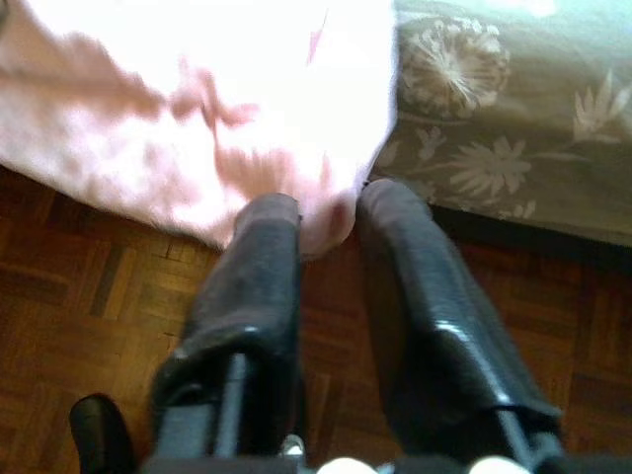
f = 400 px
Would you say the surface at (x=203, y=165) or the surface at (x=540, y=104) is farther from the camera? the surface at (x=540, y=104)
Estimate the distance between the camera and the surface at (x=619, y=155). roughly 362 millimeters
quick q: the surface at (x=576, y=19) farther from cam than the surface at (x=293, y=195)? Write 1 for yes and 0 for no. 1
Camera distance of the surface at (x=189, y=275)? roughly 677 millimeters
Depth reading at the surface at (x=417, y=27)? roughly 316 millimeters
